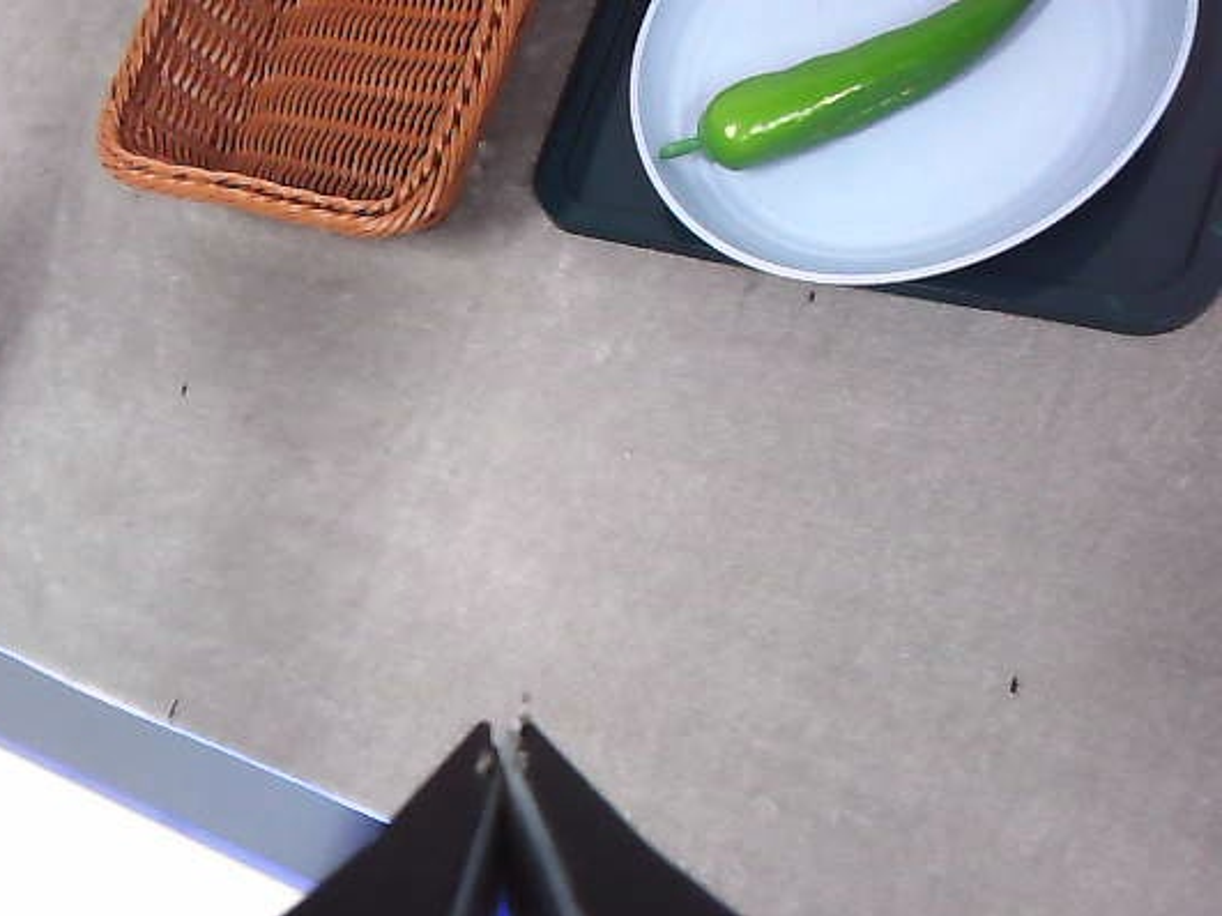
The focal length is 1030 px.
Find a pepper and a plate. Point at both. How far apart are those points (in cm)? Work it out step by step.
Pepper: at (854, 79), depth ~ 38.9 cm
Plate: at (946, 187), depth ~ 39.7 cm
Offset across the image ~ 5.3 cm
Depth offset = 39.7 - 38.9 = 0.8 cm
Total distance = sqrt(offset across the image**2 + depth offset**2) = sqrt(5.3**2 + 0.8**2) = 5.4 cm
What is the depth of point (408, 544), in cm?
45.0
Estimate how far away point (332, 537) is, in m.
0.464
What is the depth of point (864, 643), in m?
0.376
